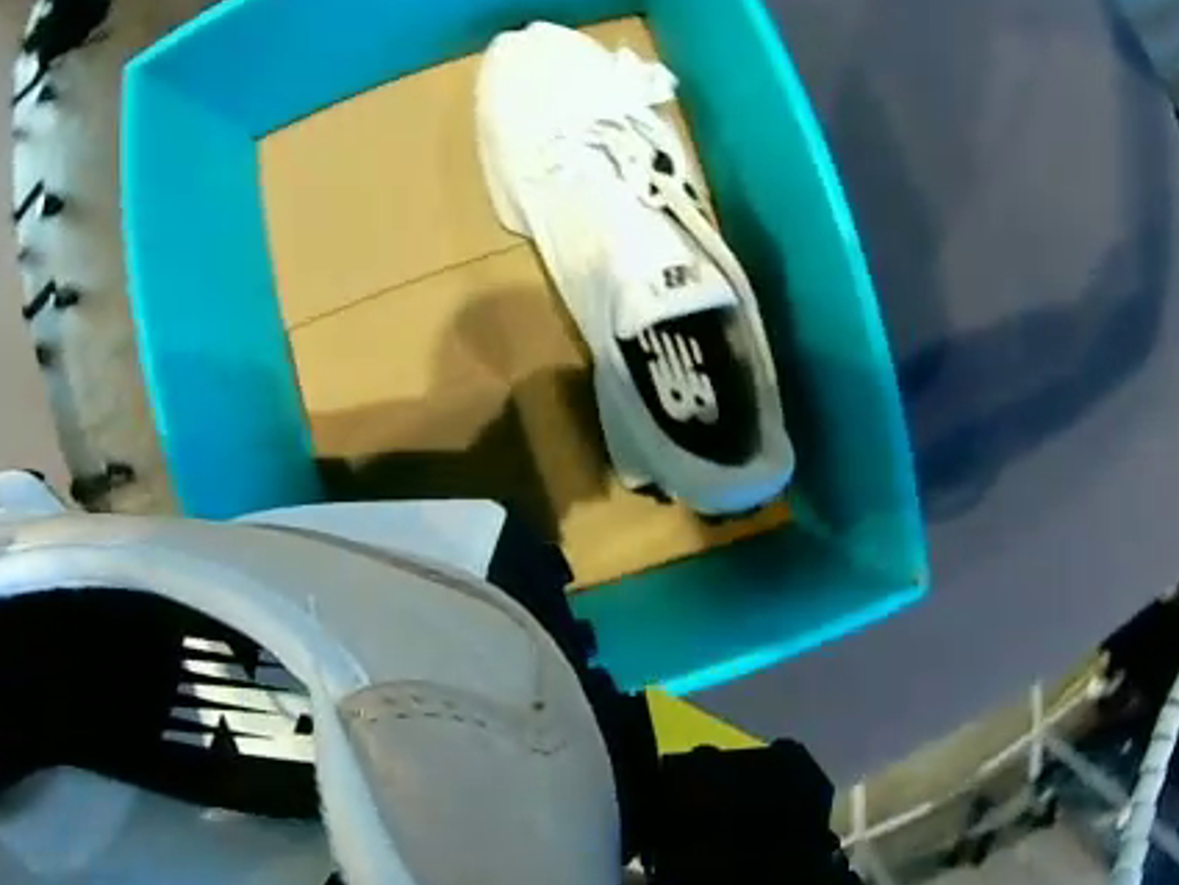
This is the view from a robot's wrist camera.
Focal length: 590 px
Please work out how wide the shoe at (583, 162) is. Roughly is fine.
3 inches
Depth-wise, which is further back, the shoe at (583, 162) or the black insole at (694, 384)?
The black insole
